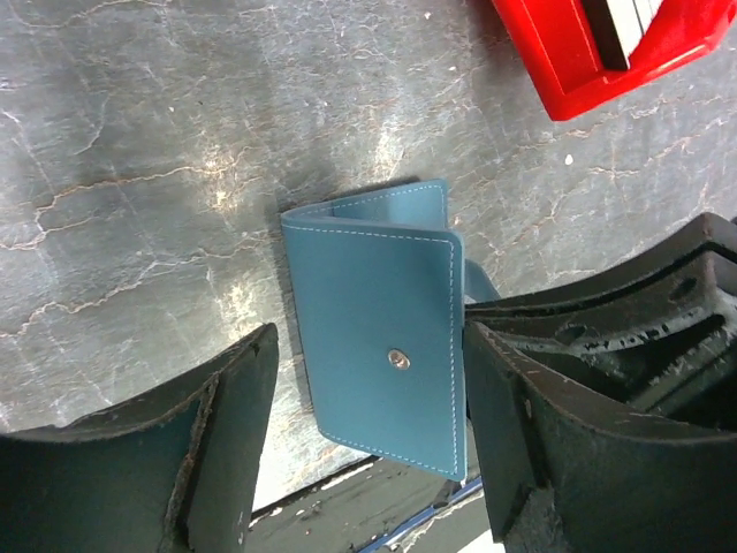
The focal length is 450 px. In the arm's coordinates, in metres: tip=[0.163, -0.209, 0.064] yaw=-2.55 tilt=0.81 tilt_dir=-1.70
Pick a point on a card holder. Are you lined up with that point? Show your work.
Card holder: pixel (380, 271)
Going straight down, the gripper lands at: (315, 305)
Error right in the image ~ 0.012 m
Error up in the image ~ 0.018 m
Image right, in the arm's axes = (cos(yaw), sin(yaw)) = (cos(-2.55), sin(-2.55)) = (-0.830, -0.558)
Image up, in the arm's axes = (-sin(yaw), cos(yaw)) = (0.558, -0.830)
Move = error right * image right + error up * image up = 0.012 * (-0.830, -0.558) + 0.018 * (0.558, -0.830) = (0.000, -0.022) m
Target = tip + move = (0.163, -0.209) + (0.000, -0.022) = (0.163, -0.231) m
Length of the move = sqrt(0.000**2 + (-0.022)**2) = 0.022 m
Lined up (within 0.02 m)? 0.022 >= 0.02, so no
